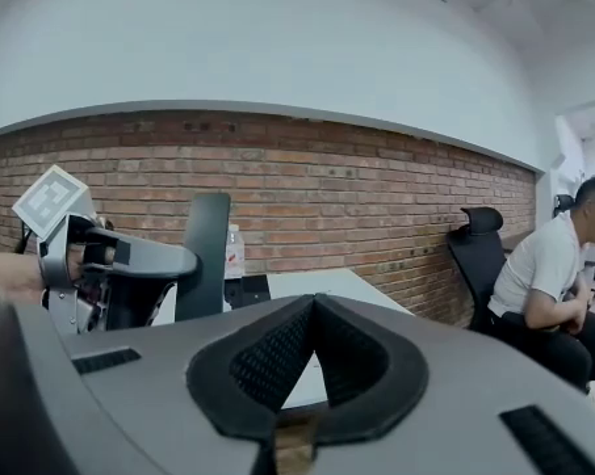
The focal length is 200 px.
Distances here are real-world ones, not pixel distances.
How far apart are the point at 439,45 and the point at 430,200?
102.6 cm

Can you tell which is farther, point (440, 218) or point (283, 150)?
point (440, 218)

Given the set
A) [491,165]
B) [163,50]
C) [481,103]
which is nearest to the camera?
[163,50]

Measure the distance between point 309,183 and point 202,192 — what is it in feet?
1.486

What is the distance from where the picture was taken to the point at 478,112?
2.681 feet

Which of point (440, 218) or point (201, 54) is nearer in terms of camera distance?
point (201, 54)

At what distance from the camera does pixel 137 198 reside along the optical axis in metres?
0.722

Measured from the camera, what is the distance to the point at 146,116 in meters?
0.661

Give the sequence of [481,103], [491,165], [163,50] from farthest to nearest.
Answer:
[491,165], [481,103], [163,50]

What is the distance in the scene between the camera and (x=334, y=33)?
0.599m

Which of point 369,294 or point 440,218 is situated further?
point 440,218

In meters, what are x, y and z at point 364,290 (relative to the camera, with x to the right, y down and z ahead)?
(0.231, 0.192, 0.680)

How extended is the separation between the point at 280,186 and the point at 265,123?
286mm

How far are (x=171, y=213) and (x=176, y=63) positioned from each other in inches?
23.74

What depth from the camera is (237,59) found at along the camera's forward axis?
22.24 inches

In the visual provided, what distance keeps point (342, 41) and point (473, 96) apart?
97.5 cm

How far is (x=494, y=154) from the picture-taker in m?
0.949

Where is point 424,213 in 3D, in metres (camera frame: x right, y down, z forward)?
(0.717, -0.115, 0.989)

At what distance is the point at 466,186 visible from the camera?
3.410 feet

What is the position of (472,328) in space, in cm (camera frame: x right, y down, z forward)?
(92.3, 54.7, 84.1)

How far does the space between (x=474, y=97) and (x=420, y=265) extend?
116.9 centimetres

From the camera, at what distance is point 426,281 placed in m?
1.068

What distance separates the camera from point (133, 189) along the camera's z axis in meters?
0.711
